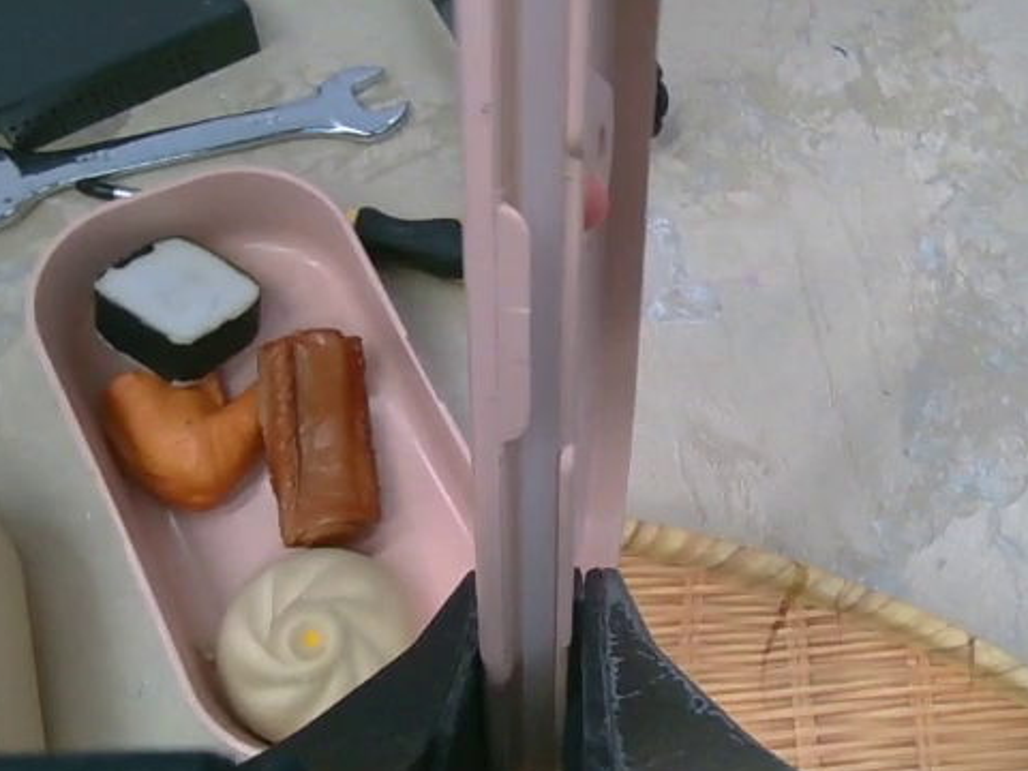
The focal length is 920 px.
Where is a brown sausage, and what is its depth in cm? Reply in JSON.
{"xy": [311, 365], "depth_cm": 30.1}
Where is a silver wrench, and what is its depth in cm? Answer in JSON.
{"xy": [22, 176], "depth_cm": 32.7}
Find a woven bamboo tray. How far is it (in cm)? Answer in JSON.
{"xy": [879, 697], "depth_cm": 30.1}
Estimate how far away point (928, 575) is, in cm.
34.1
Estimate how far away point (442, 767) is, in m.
0.078
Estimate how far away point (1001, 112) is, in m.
0.425
